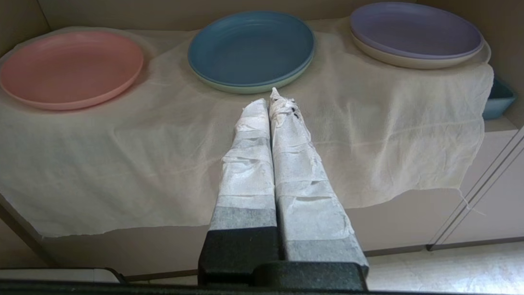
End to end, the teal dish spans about 57 mm.
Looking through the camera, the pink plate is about 488 mm away.
